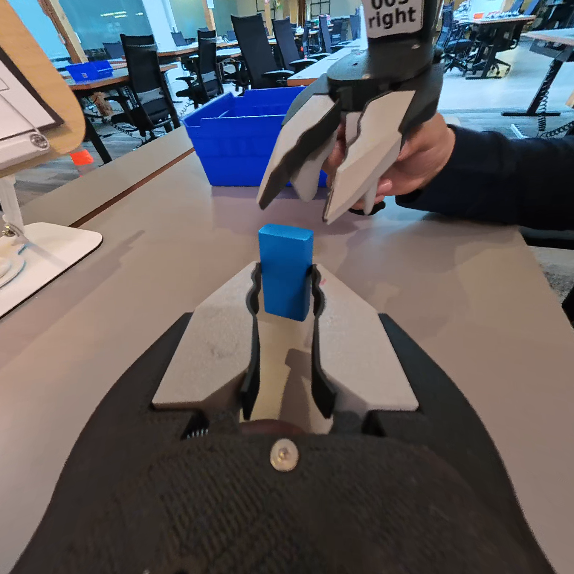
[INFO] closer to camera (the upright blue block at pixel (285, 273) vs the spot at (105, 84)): The upright blue block at pixel (285, 273).
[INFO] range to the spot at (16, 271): 0.28 m.
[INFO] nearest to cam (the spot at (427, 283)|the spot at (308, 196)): The spot at (308, 196).
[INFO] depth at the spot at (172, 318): 0.23 m.
